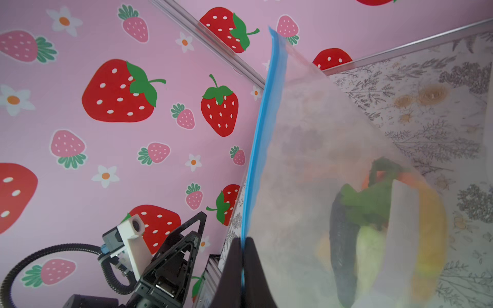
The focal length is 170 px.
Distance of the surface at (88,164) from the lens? about 19.1 in
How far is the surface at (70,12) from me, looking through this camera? about 17.5 in
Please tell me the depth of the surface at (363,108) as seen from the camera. about 17.0 in
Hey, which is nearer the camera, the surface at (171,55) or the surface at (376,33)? the surface at (376,33)
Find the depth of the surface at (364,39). about 17.7 in
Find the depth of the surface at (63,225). about 18.3 in
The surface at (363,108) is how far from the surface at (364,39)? about 6.8 in
